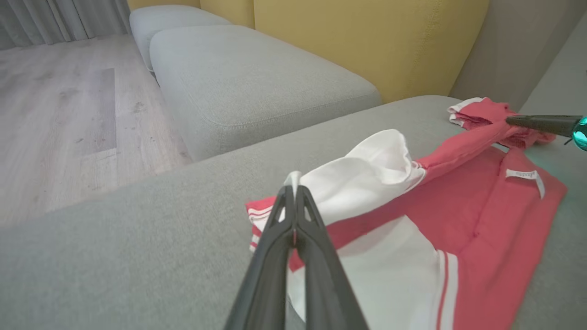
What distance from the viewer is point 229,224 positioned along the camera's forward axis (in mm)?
232

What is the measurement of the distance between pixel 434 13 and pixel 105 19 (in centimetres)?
334.0

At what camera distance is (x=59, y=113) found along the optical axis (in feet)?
3.683

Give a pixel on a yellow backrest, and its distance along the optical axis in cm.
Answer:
(366, 36), 71.7 cm

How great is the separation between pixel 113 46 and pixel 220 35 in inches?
77.12

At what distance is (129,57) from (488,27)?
241.8cm

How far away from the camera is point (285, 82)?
59.3cm

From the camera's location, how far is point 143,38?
1.280 m

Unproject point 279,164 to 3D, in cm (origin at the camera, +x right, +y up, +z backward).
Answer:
(-2.0, 1.4, -31.6)

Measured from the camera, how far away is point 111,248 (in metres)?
0.212

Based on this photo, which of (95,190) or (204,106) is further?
(95,190)

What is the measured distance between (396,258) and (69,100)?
1822 millimetres

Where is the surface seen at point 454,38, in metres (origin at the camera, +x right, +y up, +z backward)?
(0.463, 0.393, -0.622)

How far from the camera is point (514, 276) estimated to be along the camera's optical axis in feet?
0.646

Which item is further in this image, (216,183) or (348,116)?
(348,116)

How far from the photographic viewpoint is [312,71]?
0.675 meters

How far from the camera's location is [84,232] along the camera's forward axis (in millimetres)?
228

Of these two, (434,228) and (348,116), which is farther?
(348,116)
